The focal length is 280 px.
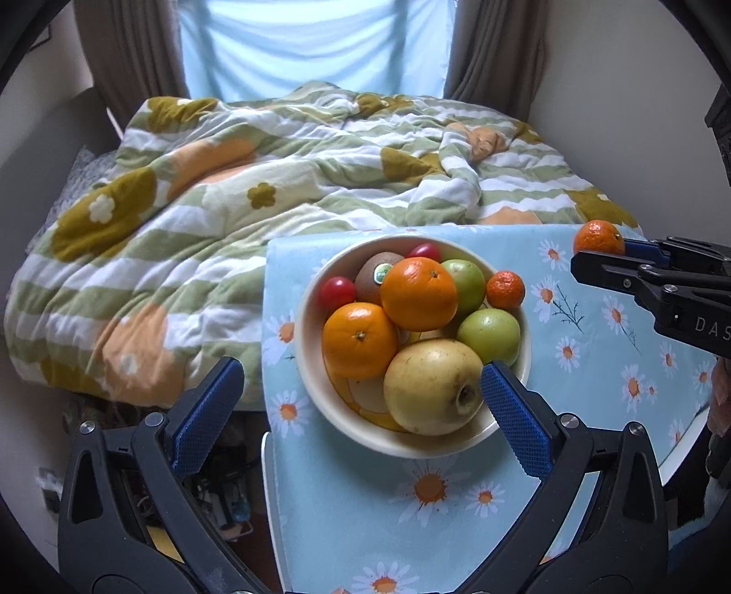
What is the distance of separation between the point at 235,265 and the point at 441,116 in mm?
856

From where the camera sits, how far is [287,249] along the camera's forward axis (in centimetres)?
30.2

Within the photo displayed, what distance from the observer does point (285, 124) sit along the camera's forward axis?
0.707m

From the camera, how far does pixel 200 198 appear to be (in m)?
0.545

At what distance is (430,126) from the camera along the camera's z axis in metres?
0.837

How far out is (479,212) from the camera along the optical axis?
61.4 centimetres

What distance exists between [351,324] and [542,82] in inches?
59.09

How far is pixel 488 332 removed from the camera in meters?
0.193

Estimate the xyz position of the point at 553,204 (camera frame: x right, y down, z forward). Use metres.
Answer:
(0.502, -0.198, 0.601)

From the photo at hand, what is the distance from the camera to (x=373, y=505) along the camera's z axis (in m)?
0.164

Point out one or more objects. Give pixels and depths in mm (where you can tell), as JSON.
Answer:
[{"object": "daisy-print blue tablecloth", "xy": [457, 526]}, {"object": "kiwi", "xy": [373, 279], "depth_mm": 231}]

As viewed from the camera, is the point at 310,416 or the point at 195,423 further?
the point at 310,416

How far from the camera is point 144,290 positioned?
1.530ft

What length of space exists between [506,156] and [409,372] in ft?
2.943

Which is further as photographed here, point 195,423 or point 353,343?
point 353,343

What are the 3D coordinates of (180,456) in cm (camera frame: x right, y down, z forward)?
(-5.2, 5.0, 5.6)

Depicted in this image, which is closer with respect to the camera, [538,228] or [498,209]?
[538,228]

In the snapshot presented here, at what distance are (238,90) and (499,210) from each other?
4.237 feet
